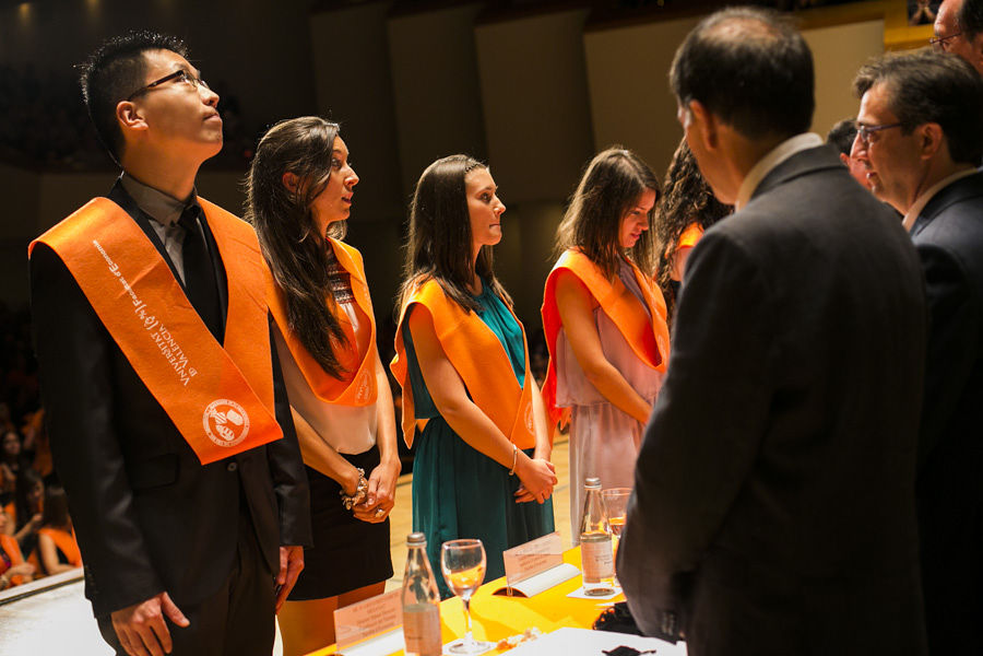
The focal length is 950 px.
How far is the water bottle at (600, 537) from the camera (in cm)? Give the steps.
Opposite edges: (592, 477), (602, 597)
Real size ~ 22.6 cm
Size in pixels = sqrt((602 - 592)**2 + (597 - 477)**2) = 120 px
Distance from the camera = focal length * real size / size in pixels = 950 * 22.6 / 120 = 178.9 cm
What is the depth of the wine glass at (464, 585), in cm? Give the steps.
Opposite edges: (464, 538), (468, 655)
Real size ~ 18.5 cm
Size in pixels = sqrt((468 - 464)**2 + (655 - 538)**2) = 117 px
Distance from the camera = focal length * real size / size in pixels = 950 * 18.5 / 117 = 150.2 cm
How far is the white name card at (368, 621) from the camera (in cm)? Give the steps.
Opposite edges: (334, 621), (402, 621)
Real size ~ 11.1 cm
Size in pixels = 402 - 334 = 68 px
Distance from the camera = focal length * real size / size in pixels = 950 * 11.1 / 68 = 155.1 cm
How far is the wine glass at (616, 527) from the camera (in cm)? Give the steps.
Opposite edges: (627, 488), (612, 576)
Real size ~ 17.5 cm
Size in pixels = sqrt((627 - 612)**2 + (576 - 488)**2) = 89 px
Distance from the camera = focal length * real size / size in pixels = 950 * 17.5 / 89 = 186.8 cm
